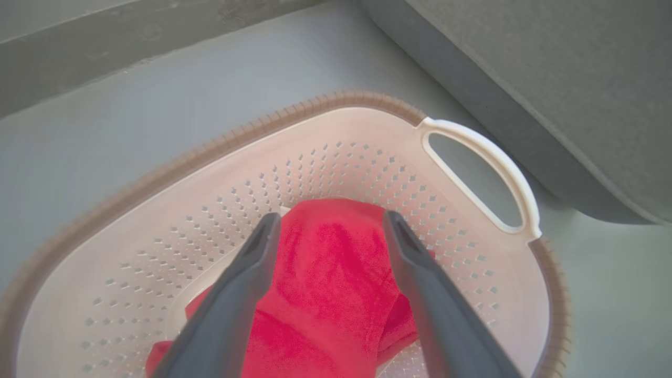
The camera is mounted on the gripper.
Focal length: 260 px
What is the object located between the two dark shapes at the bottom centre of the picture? It is a piece of bright red fabric.
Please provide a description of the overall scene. A pale, perforated basket with a brownish rim and a white handle stands on a greyish surface, with red fabric inside it. Two dark gripper fingers extend into view from the bottom edge. A large grey object occupies the upper right corner.
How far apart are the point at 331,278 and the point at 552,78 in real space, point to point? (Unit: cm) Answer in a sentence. The point at 331,278 and the point at 552,78 are 27.8cm apart.
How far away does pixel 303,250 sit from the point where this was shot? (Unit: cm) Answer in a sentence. Pixel 303,250 sits 21.3cm from the camera.
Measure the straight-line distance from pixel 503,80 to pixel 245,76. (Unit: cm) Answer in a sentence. Measured in 3D, the distance from pixel 503,80 to pixel 245,76 is 34.2cm.
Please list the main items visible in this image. Basket, red fabric, gripper fingers, grey furniture-like object
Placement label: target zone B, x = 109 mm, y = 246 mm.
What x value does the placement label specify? 109 mm
